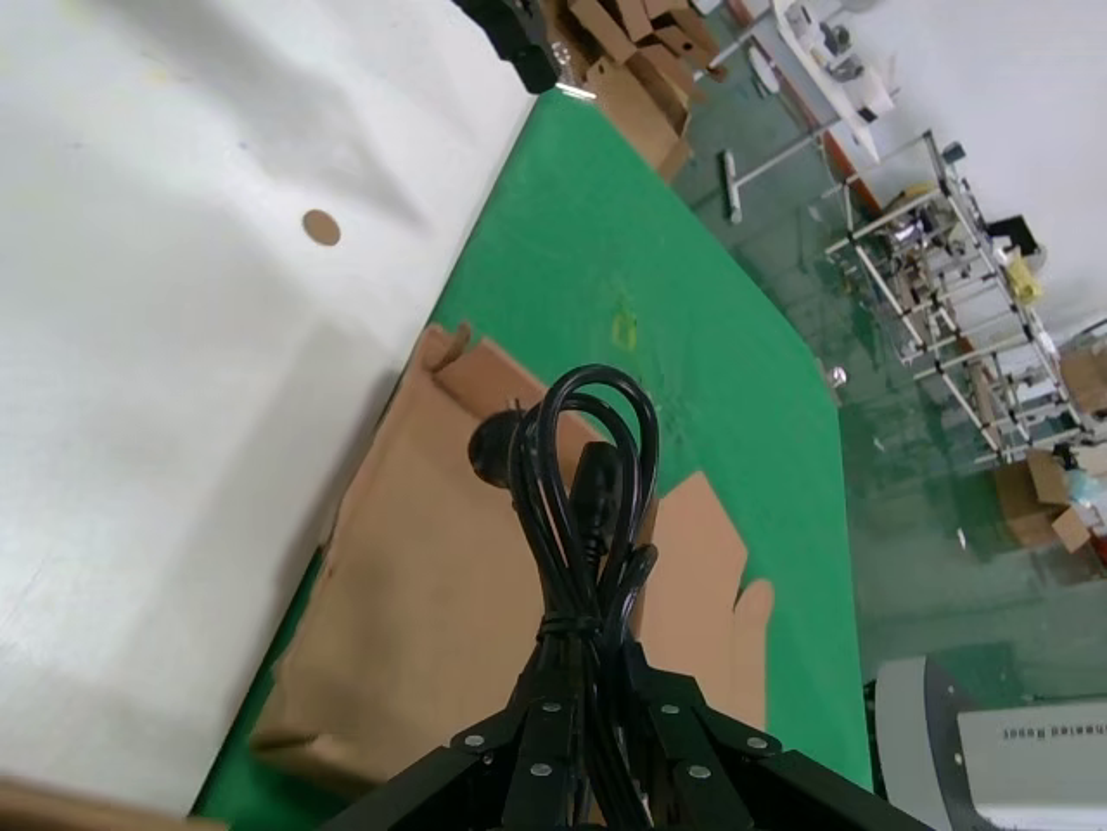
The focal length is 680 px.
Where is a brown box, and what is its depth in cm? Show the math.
Pixel: (1031, 489)
Opposite edges: (1020, 463), (1054, 543)
Span in pixels = sqrt((1054 - 1020)^2 + (543 - 463)^2) = 87 px
Physical span: about 59.5 cm
Depth = focal length * physical span / span in pixels = 680 * 59.5 / 87 = 465.1 cm
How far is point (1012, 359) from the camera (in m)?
4.78
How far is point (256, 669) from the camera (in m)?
0.31
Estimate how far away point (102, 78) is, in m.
0.37
